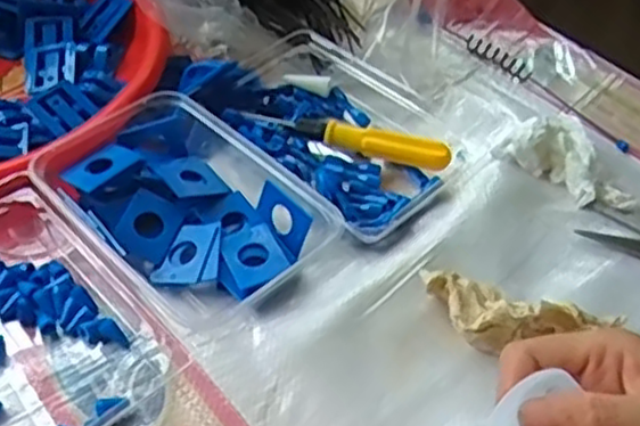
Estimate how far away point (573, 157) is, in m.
0.492
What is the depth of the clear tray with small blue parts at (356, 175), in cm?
52.4
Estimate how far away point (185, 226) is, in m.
0.450
